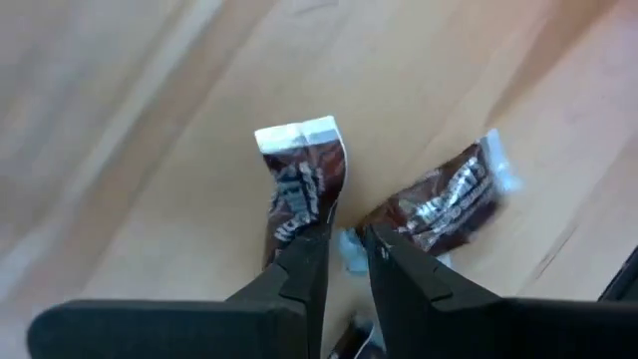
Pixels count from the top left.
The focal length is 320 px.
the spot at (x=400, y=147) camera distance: 4.9 inches
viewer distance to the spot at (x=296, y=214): 4.0 inches
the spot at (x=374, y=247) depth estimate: 3.6 inches
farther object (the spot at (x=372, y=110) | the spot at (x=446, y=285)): the spot at (x=372, y=110)
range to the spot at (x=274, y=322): 1.4 inches
